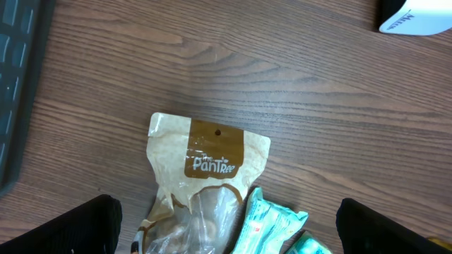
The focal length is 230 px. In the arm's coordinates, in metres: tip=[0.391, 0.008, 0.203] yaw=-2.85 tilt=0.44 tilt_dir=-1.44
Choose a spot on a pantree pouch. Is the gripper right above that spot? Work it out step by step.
Pantree pouch: at (207, 156)
Going straight down, the gripper lands at: (215, 155)
Error right in the picture ≈ -0.008 m
Error up in the picture ≈ -0.001 m
Picture right, in the arm's axes = (cos(yaw), sin(yaw)) = (cos(-2.85), sin(-2.85)) = (-0.958, -0.287)
Picture up, in the arm's axes = (-sin(yaw), cos(yaw)) = (0.287, -0.958)
Move = error right × picture right + error up × picture up = -0.008 × (-0.958, -0.287) + (-0.001) × (0.287, -0.958) = (0.007, 0.003) m
New position = tip + move = (0.391, 0.008) + (0.007, 0.003) = (0.398, 0.011) m
Length of the move = √(0.007² + 0.003²) = 0.008 m
Lined up (within 0.02 m)? 0.008 < 0.02, so yes
